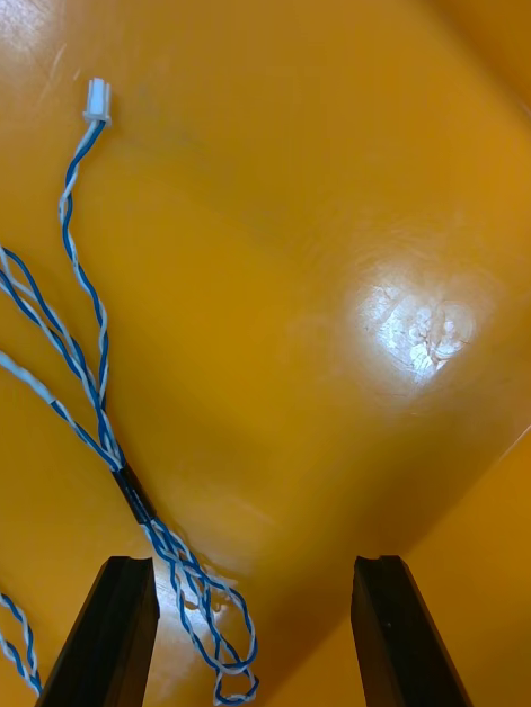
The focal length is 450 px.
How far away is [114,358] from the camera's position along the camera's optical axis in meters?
0.116

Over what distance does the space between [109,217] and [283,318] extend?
0.166 ft

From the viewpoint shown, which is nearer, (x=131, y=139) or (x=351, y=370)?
(x=131, y=139)

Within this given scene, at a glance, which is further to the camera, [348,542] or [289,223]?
[348,542]

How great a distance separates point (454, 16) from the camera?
0.343ft

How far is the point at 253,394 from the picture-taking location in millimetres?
125

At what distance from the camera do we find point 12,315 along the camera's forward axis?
0.109 metres

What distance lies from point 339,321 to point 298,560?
7.9 centimetres

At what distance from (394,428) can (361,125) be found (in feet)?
0.280

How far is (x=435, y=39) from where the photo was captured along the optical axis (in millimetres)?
107

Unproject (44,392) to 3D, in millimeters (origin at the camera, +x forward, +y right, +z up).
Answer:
(114, -57, -10)

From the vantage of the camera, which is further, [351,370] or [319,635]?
[319,635]

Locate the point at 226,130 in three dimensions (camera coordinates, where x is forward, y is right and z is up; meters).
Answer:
(0.106, -0.009, 0.054)

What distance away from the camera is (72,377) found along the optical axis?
0.378ft

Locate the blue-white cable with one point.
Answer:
(133, 490)

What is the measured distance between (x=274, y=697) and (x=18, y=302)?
15.9cm

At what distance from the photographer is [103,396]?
117 millimetres

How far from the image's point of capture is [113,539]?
0.428 ft
